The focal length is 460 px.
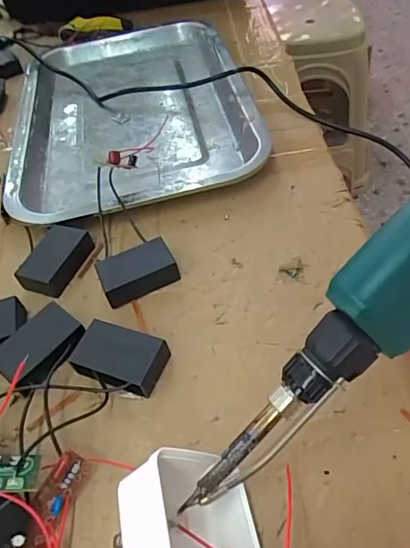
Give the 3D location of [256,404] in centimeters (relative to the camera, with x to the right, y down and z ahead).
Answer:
(2.7, 6.8, 25.0)

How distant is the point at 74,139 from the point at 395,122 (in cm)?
165.2

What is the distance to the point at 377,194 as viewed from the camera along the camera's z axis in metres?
1.479

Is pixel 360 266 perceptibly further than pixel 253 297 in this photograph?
No

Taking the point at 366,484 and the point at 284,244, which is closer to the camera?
the point at 366,484

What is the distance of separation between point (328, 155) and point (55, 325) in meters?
0.242

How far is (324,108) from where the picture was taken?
1.685m

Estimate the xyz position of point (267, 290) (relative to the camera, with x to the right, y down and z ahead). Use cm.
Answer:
(4.0, 1.0, 29.1)

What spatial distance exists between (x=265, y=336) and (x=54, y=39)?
51.8 centimetres

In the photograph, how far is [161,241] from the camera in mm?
312

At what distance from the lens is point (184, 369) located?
269 millimetres

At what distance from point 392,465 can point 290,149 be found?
0.249 meters

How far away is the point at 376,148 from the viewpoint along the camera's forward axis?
161.7cm

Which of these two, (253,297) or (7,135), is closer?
(253,297)

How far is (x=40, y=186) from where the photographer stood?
0.391 meters

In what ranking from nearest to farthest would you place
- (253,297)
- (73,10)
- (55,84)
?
(253,297), (55,84), (73,10)

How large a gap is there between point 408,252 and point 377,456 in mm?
106

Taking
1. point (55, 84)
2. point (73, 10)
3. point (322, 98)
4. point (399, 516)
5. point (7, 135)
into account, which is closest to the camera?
point (399, 516)

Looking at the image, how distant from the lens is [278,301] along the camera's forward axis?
0.936 ft

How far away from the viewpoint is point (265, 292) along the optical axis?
0.290 meters

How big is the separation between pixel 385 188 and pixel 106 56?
1190 millimetres

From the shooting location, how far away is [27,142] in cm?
41.0

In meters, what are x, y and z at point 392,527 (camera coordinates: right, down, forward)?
(0.081, 0.108, 0.205)
